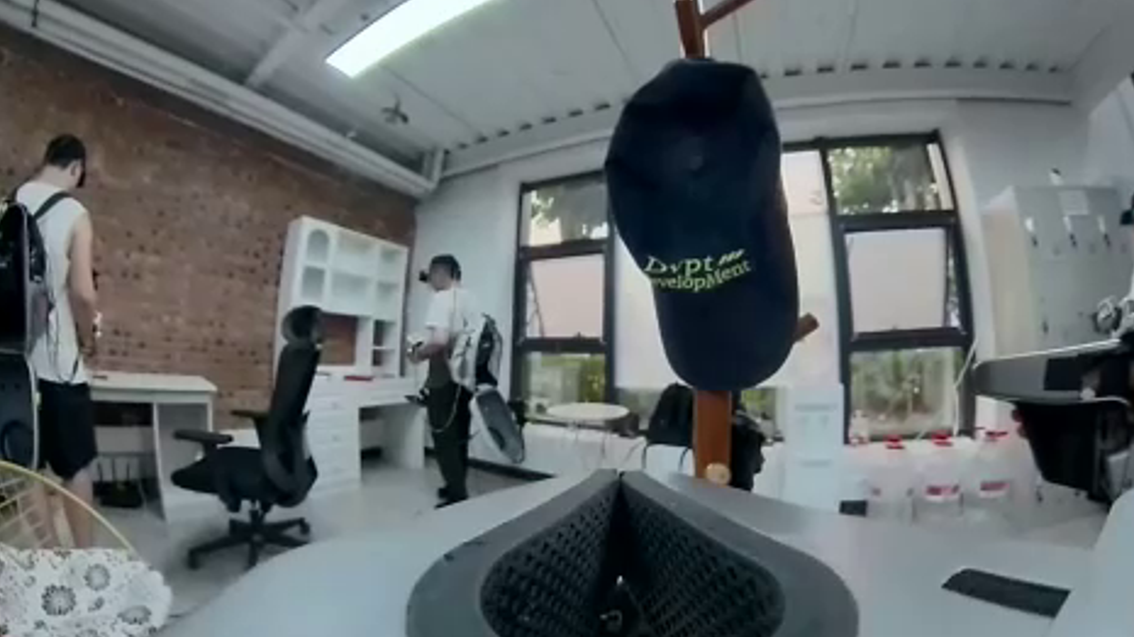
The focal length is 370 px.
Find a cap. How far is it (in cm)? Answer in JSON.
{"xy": [706, 218], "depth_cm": 26.2}
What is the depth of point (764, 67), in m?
2.17
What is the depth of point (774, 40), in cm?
191.9
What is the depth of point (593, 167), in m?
3.14
